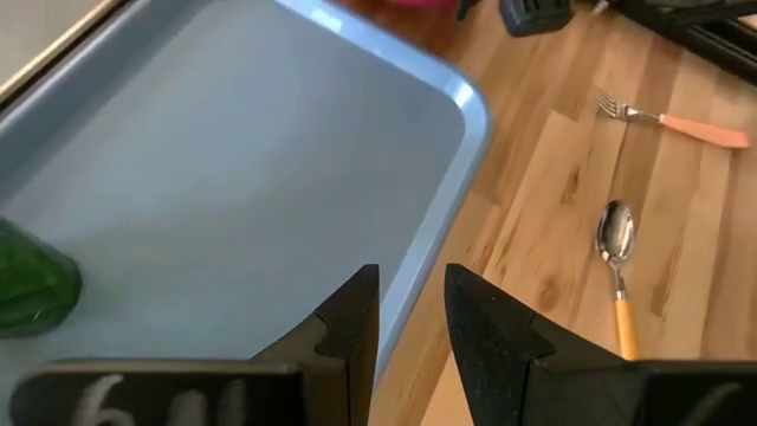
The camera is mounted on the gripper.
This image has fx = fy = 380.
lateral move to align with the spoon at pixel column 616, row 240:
221 millimetres right
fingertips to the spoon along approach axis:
248 millimetres
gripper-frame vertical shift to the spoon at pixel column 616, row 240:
95 millimetres down
